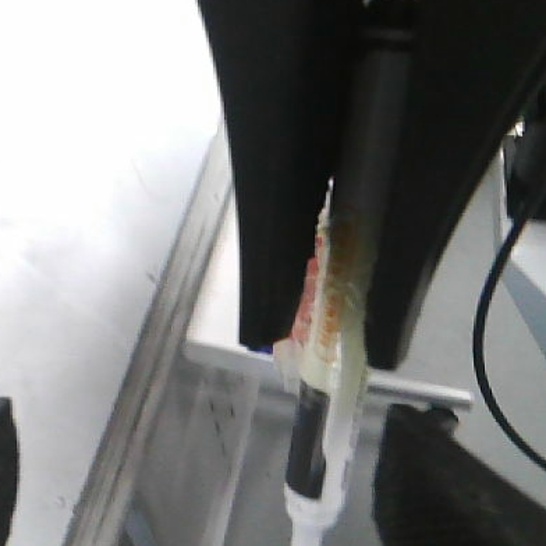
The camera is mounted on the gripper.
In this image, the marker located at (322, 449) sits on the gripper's right.
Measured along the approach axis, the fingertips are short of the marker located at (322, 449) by 4cm.
